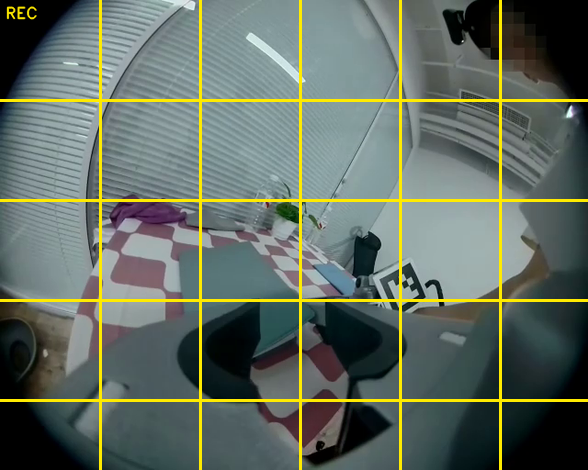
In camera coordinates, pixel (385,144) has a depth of 38 inches.
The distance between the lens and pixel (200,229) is 14 inches.
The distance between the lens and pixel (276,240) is 23 inches.
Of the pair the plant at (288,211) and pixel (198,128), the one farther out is the plant at (288,211).
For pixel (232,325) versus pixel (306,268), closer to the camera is pixel (232,325).
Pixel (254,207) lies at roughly 20 inches from the camera.
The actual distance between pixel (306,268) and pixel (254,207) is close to 11 inches.
